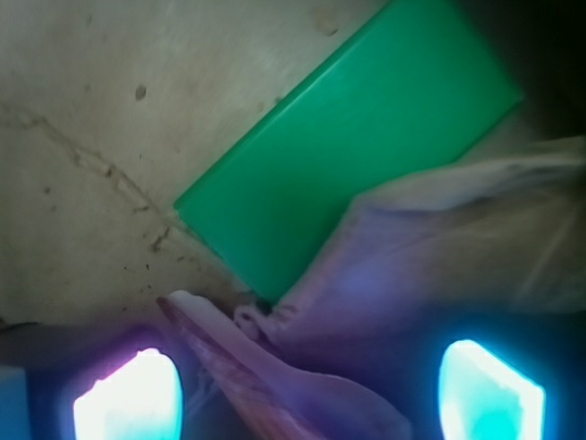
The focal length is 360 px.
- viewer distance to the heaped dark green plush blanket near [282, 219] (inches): no heaped dark green plush blanket in view
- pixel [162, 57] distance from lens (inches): 2.9
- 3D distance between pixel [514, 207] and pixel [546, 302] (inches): 0.9
